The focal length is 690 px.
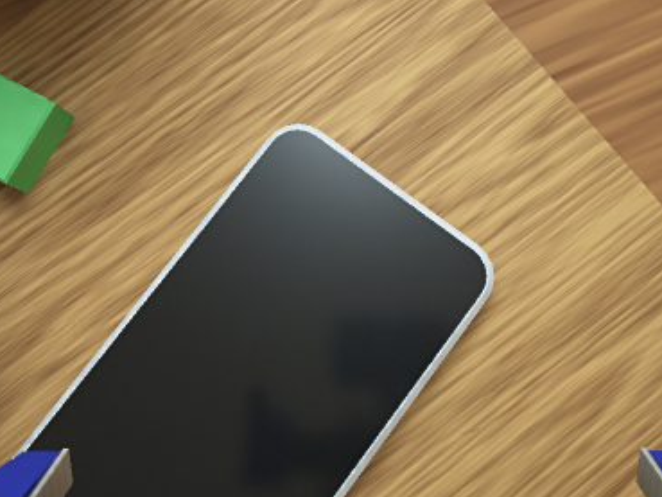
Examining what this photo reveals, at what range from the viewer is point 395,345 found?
0.170m

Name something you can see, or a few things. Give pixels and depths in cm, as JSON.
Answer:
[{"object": "phone", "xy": [239, 406], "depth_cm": 17.1}]

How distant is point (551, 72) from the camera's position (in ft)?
0.608

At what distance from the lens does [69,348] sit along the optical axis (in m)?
0.185

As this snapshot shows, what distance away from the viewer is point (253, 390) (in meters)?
0.171

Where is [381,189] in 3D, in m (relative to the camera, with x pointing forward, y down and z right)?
(0.176, -0.015, 0.013)

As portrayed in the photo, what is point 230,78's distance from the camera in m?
0.192

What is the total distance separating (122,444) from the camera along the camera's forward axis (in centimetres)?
17.2

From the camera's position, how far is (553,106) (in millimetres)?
183

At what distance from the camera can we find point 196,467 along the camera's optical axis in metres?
0.170

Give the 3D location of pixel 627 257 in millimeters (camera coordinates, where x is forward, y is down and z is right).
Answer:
(176, 2, 77)

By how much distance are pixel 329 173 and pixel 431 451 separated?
7.4 cm
